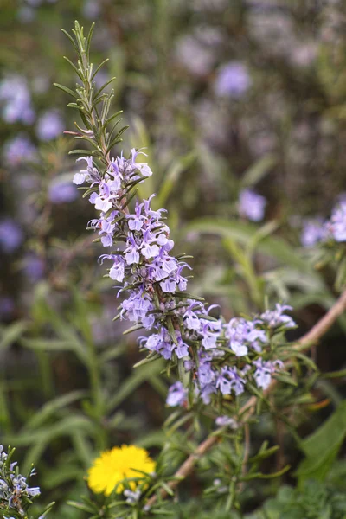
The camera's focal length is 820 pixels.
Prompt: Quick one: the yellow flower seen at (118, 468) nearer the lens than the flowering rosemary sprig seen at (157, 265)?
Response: no

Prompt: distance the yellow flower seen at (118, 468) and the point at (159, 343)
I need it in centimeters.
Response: approximately 9.9 centimeters

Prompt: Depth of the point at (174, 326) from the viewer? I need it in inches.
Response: approximately 12.6 inches

